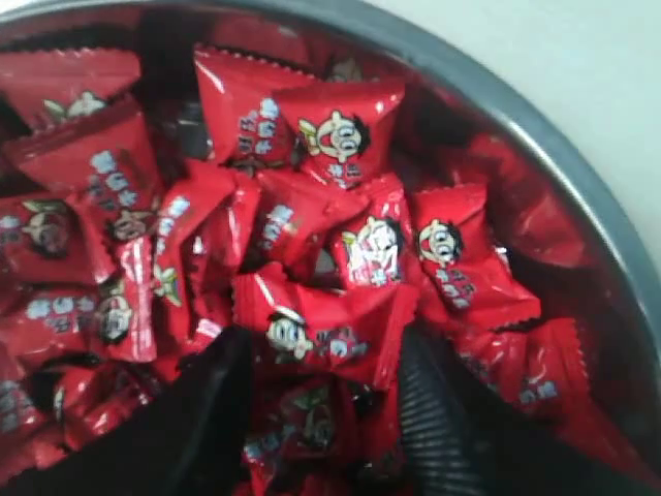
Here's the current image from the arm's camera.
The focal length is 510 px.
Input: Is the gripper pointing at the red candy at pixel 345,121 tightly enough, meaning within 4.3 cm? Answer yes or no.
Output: No.
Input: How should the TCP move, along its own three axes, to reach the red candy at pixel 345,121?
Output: Right by 0.4 cm / up by 5.4 cm / forward by 1.3 cm.
